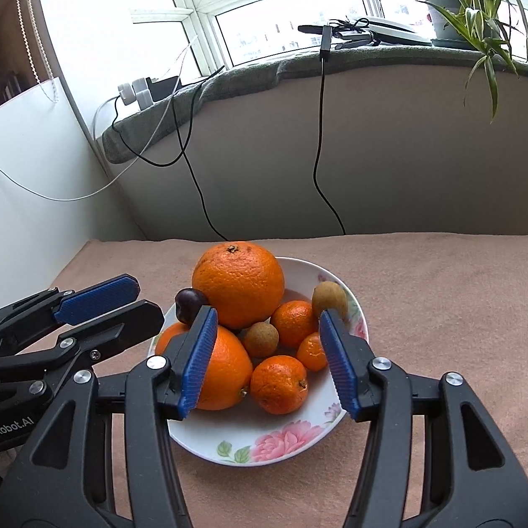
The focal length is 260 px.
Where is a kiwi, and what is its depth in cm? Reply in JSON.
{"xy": [328, 294], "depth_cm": 17.8}
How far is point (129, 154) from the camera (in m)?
0.463
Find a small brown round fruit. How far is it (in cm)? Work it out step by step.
Location: (261, 339)
Endpoints: (244, 336), (277, 344)
Apparent size = √((277 − 244)² + (344 − 336)²) = 34 px
True size ≈ 2.4 cm
Depth = focal length × true size / apparent size = 260 × 2.4 / 34 = 18.4 cm
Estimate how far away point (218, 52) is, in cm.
90.1
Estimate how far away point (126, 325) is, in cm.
10.5
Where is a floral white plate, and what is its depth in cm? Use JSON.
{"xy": [242, 434], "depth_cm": 14.2}
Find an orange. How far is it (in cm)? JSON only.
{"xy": [240, 277], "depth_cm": 17.8}
